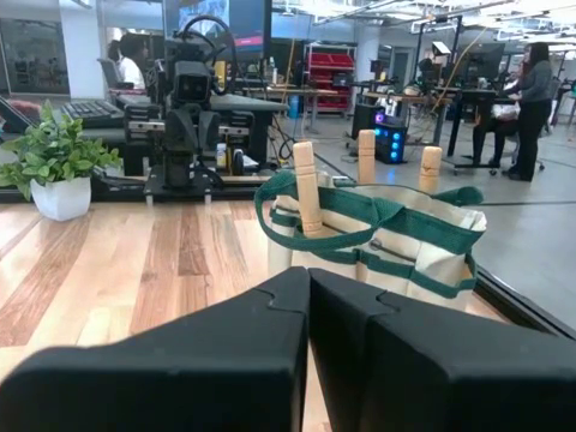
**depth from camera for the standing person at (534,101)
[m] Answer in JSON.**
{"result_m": 4.35}

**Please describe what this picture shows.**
The picture shows a dark gripper in front of a wooden tabletop holding a cream and green bag and a potted plant, with a busy workshop or laboratory space in the background.

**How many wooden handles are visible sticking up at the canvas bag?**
There are three wooden handles visible.

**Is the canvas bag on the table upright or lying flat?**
It is upright.

